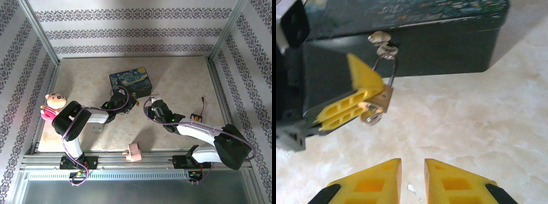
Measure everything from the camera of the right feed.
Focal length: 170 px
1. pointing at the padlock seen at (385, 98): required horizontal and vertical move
left by 0.024 meters / up by 0.010 meters
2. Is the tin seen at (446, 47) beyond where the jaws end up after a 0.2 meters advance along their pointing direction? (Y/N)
N
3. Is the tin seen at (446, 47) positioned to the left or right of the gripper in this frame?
right
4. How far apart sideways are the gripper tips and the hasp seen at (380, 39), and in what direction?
left by 0.033 meters
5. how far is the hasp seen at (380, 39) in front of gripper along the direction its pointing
0.116 meters
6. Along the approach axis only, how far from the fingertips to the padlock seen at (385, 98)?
0.071 meters
